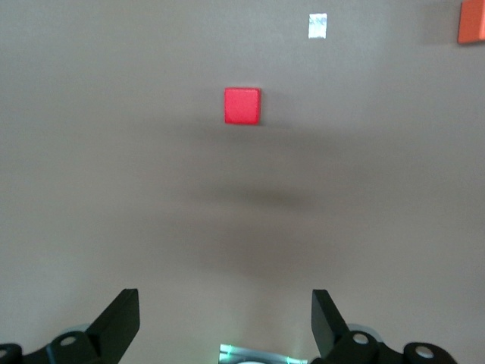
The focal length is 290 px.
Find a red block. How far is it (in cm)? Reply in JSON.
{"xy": [241, 100], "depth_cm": 41.3}
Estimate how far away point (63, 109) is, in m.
0.495
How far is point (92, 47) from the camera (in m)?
0.453
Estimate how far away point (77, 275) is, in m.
0.627
